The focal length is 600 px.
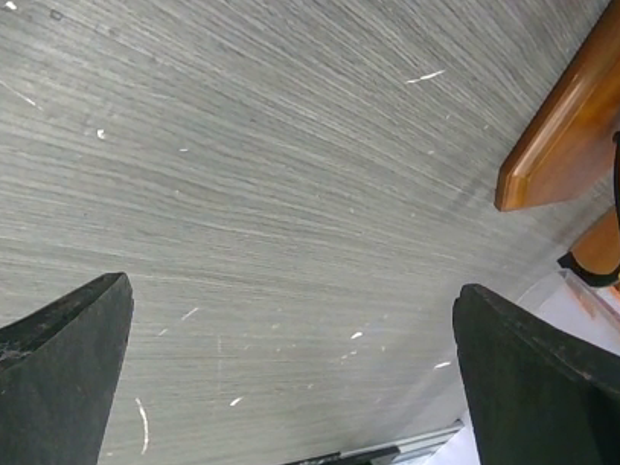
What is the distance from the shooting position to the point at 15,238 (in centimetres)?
22.4

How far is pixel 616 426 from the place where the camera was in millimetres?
75

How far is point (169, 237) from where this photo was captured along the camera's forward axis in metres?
0.271

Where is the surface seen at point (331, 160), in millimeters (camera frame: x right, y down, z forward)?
(10, -36, 297)

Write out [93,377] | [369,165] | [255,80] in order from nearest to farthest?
[93,377] < [255,80] < [369,165]

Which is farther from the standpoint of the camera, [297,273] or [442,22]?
[297,273]

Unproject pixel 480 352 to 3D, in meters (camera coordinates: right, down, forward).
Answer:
(0.036, 0.026, 0.128)

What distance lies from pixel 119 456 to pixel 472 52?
1.086ft

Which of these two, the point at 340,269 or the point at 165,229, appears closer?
the point at 165,229

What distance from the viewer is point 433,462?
1.020 meters

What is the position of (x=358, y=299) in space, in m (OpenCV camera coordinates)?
(0.035, 0.048, 0.429)

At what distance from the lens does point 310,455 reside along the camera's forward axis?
635 millimetres

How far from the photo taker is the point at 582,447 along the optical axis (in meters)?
0.084

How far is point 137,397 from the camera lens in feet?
1.165

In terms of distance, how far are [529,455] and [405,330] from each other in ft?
1.406

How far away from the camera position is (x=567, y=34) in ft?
1.100

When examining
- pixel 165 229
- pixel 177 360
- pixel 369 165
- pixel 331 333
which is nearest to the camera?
pixel 165 229

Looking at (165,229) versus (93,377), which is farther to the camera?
(165,229)

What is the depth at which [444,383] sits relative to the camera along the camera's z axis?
0.729m

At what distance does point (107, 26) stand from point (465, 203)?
290 mm

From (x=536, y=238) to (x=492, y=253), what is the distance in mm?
62

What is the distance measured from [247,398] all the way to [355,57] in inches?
11.04

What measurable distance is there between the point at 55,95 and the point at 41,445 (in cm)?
12.8
